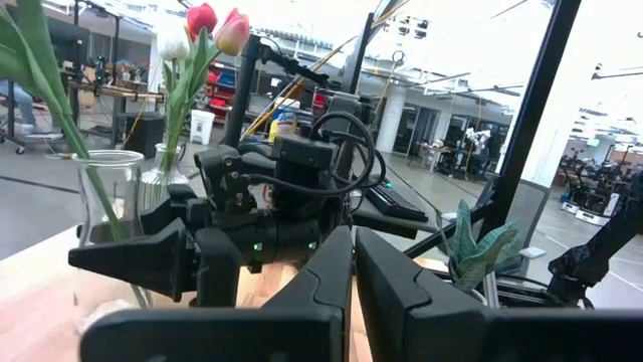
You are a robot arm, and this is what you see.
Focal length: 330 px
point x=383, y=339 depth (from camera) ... 7.4 cm
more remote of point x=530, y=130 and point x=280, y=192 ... point x=530, y=130
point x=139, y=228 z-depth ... 29.0 cm
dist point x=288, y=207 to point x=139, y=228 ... 13.5 cm
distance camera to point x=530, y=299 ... 78.1 cm
